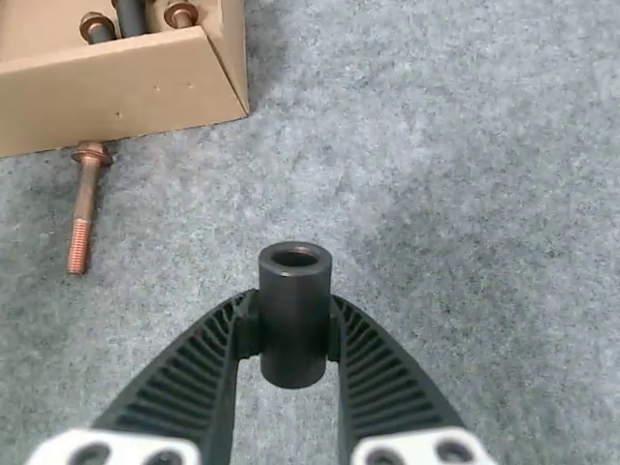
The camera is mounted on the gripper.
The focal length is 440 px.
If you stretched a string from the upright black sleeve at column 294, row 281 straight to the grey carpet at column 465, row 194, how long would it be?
151 mm

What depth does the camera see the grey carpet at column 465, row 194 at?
226 mm

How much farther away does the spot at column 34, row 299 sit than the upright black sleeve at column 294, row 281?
134 mm

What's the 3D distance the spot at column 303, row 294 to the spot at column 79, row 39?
283 mm

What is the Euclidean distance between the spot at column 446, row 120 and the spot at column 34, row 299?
244 mm

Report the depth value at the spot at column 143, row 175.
253 mm

